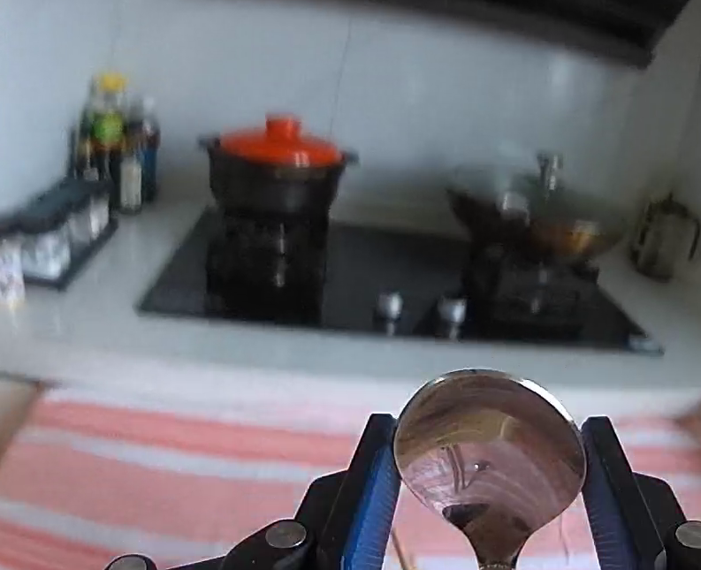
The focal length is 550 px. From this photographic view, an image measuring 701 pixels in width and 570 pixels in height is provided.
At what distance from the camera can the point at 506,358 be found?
0.67 metres

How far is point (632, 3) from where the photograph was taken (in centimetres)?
81.1

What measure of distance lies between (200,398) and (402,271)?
0.42 metres

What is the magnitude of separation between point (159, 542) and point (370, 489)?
16.16 inches

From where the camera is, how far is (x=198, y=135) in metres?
1.04

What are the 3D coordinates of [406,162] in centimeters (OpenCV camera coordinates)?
(10.7, -24.7, 108.0)

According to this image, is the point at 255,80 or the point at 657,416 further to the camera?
the point at 255,80

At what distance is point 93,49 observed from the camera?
866 mm

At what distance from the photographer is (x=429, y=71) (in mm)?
1008

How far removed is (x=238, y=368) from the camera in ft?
1.93

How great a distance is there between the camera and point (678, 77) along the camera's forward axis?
1001 mm

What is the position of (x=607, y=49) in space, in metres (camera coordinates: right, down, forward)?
(0.478, -0.470, 0.908)

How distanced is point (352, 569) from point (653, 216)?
3.839 feet

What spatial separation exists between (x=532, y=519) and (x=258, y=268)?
0.71 metres

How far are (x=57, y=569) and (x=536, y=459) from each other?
1.448 feet

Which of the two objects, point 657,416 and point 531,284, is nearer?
point 657,416

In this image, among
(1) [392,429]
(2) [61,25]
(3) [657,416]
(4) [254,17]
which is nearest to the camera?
(1) [392,429]

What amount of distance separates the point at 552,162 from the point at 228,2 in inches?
26.82

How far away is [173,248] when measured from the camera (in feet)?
2.79

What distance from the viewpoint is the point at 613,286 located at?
3.161ft

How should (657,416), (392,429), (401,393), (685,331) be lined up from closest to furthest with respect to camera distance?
1. (392,429)
2. (401,393)
3. (657,416)
4. (685,331)

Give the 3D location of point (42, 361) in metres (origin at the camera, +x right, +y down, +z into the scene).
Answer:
(-0.375, 0.085, 0.575)

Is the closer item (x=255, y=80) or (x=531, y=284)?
(x=531, y=284)
